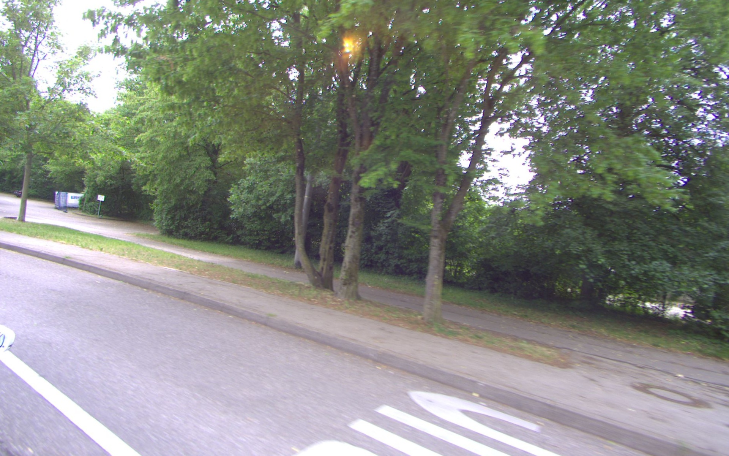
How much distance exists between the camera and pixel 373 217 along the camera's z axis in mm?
17734

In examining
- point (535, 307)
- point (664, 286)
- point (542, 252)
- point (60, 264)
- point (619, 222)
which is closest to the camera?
point (60, 264)

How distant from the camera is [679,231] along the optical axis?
10.4 meters

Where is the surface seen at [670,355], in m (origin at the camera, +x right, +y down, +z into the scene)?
(6.86, 2.55, 8.44)

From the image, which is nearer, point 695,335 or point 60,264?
point 60,264

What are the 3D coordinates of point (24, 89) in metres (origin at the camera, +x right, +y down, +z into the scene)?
(-12.62, -5.28, 13.85)

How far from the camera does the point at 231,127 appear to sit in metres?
9.98

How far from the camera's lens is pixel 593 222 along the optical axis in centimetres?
1139

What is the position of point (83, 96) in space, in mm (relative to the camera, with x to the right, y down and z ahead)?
(-11123, -5369, 14726)

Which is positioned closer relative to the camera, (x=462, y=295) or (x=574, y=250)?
(x=574, y=250)

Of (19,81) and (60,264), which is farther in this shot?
(19,81)

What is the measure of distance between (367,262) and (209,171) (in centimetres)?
938

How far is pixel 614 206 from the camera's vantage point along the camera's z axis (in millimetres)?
11068

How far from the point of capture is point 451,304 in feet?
39.4

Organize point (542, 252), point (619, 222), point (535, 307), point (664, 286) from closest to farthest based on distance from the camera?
point (664, 286) < point (619, 222) < point (535, 307) < point (542, 252)

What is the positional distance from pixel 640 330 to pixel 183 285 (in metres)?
12.2

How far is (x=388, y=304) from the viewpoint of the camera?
387 inches

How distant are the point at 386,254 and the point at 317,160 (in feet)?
23.0

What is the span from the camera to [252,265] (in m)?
15.2

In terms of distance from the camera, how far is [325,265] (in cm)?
1001

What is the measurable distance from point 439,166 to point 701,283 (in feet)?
26.8

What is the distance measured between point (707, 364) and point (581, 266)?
3.56 meters

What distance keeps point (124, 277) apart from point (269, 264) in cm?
888
